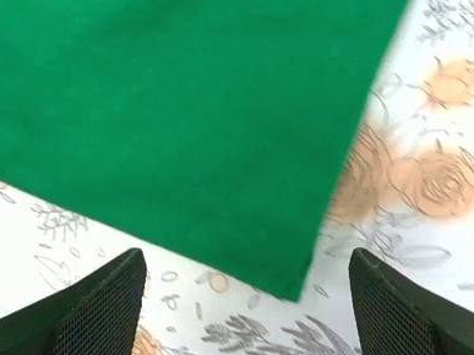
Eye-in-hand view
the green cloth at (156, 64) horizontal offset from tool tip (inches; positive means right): -1.6
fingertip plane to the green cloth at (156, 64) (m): 0.096
